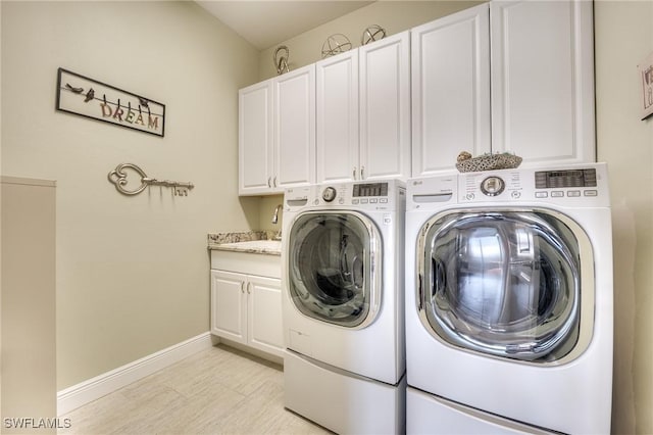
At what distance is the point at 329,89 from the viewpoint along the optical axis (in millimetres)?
2055

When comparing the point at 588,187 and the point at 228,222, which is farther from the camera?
the point at 228,222

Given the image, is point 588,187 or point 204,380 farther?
point 204,380

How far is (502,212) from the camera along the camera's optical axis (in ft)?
3.31

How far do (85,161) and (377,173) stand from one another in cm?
181

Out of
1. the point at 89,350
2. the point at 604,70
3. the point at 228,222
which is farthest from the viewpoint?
the point at 228,222

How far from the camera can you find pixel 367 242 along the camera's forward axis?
127 cm

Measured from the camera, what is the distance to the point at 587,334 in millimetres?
881

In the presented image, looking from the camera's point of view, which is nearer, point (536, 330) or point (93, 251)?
point (536, 330)

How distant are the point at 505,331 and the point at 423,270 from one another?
36 centimetres

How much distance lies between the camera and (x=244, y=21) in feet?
7.94

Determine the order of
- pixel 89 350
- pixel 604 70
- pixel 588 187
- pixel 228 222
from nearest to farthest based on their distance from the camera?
pixel 588 187 < pixel 604 70 < pixel 89 350 < pixel 228 222

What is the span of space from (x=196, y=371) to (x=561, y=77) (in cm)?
286

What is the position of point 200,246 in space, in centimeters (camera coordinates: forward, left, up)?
(225, 106, -24)

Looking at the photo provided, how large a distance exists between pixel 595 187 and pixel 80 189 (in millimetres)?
2427

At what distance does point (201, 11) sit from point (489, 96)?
2353 millimetres

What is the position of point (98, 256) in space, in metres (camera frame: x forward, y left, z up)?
(1.65, 1.40, -0.24)

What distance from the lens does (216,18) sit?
238cm

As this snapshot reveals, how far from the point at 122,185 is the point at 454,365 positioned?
213 cm

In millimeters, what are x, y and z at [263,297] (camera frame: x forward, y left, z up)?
(1967, 460, -587)

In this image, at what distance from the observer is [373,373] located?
125cm

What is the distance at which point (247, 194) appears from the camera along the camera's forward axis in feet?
8.29

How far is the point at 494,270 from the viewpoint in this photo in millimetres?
1042
